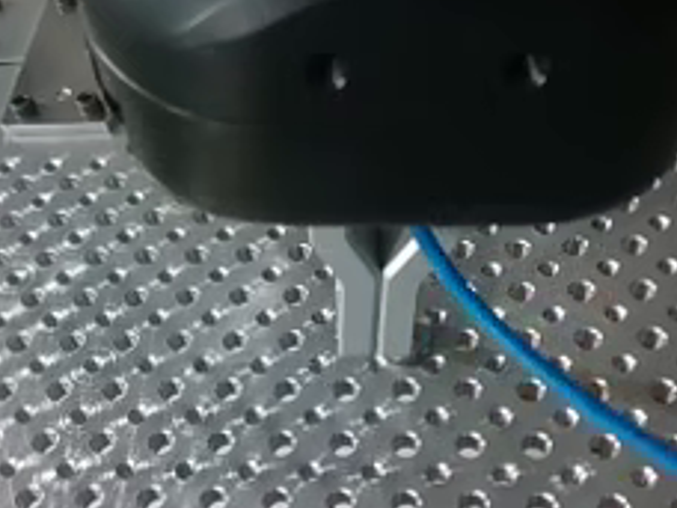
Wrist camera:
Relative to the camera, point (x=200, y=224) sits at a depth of 35 cm.
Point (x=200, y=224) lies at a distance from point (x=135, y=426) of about 9 cm.
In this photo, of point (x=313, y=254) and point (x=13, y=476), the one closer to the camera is point (x=13, y=476).
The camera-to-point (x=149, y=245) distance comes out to 35 cm.
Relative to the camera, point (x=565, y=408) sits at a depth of 29 cm.
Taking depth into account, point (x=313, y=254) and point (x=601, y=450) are 12 cm apart.
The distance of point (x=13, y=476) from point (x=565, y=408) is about 18 cm.
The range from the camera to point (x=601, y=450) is 28 cm.
